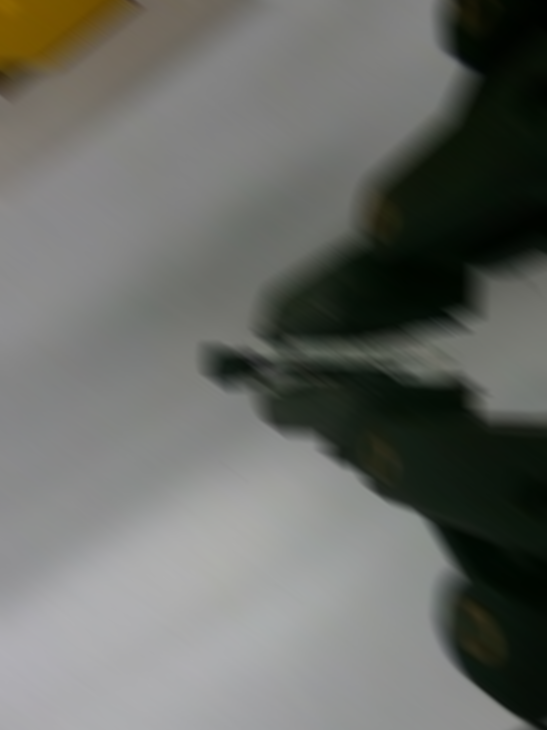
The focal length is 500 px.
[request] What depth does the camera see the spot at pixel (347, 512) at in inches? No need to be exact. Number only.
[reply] 6
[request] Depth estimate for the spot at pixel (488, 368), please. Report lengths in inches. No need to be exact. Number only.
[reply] 6
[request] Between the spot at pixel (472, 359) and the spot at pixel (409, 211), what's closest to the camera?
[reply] spot at pixel (409, 211)
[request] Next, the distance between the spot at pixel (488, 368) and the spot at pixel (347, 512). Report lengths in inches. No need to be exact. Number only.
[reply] 2
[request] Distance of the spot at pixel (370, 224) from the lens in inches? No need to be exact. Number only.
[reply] 3
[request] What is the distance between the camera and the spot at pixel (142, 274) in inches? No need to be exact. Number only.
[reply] 6
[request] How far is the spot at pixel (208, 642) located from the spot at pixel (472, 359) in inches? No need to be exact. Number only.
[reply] 5
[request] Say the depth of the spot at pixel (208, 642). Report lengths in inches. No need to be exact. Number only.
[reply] 6
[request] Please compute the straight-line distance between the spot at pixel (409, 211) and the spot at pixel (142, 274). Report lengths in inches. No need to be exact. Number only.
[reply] 4
